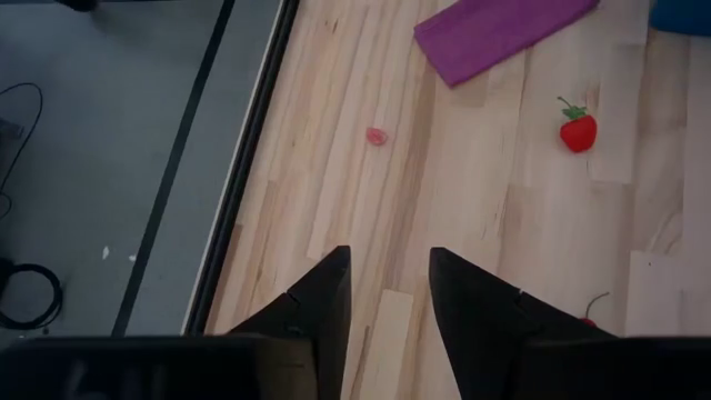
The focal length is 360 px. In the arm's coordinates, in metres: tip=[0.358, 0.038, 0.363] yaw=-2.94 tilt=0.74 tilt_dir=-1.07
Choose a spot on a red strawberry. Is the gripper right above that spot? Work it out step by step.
Red strawberry: at (579, 131)
Where the gripper would land: (446, 317)
Gap right in the image ≈ 0.176 m
Gap up in the image ≈ 0.207 m
Image right, in the arm's axes = (cos(yaw), sin(yaw)) = (cos(-2.94), sin(-2.94)) = (-0.980, -0.200)
Image up, in the arm's axes = (-sin(yaw), cos(yaw)) = (0.200, -0.980)
Move = gap right × image right + gap up × image up = 0.176 × (-0.980, -0.200) + 0.207 × (0.200, -0.980) = (-0.131, -0.238) m
Target = tip + move = (0.358, 0.038) + (-0.131, -0.238) = (0.227, -0.200) m
Distance to move = √((-0.131)² + (-0.238)²) = 0.272 m
Lined up (within 0.02 m)? 0.272 ≥ 0.02, so no
